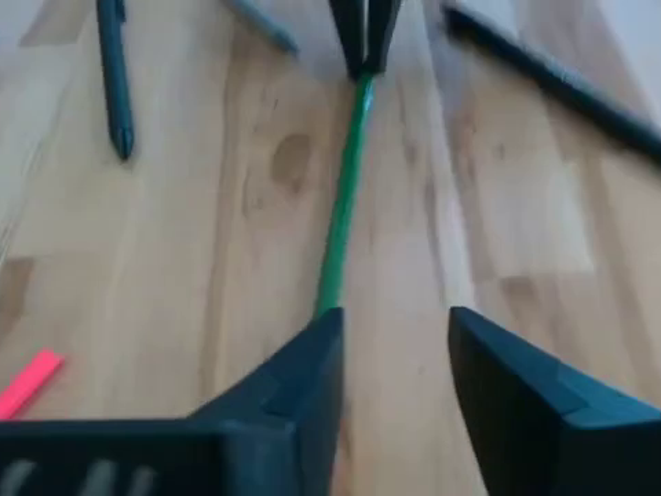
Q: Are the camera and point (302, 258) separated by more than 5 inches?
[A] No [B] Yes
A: B
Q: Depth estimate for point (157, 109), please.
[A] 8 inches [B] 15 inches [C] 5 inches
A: A
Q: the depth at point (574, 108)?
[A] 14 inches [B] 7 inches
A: B
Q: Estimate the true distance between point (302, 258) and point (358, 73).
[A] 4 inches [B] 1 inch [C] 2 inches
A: A
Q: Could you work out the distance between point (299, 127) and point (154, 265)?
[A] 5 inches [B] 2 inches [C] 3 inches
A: C
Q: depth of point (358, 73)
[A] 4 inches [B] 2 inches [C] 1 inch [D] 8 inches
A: D
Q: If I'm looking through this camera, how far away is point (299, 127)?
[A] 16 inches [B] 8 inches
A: B
